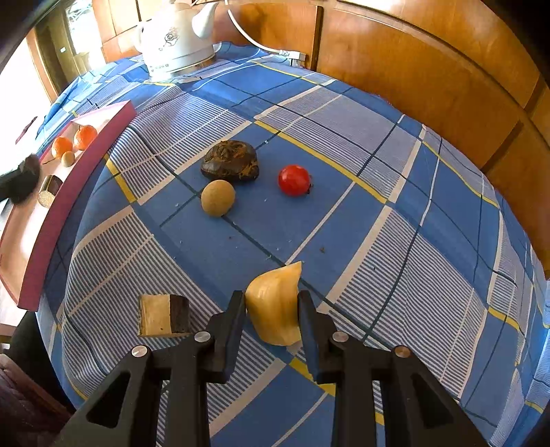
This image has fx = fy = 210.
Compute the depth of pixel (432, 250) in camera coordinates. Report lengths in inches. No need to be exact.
6
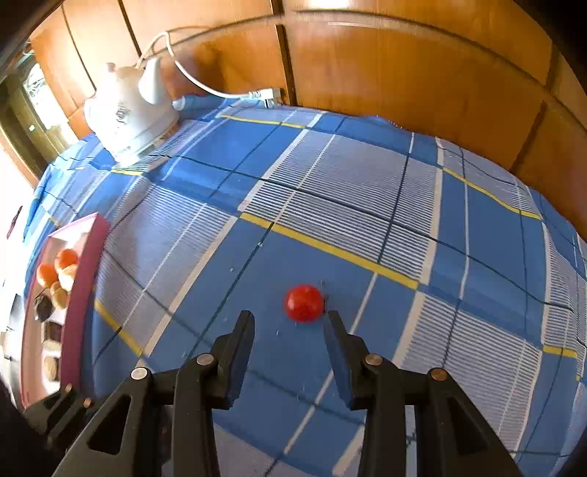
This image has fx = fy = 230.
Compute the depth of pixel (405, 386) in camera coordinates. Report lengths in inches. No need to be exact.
3
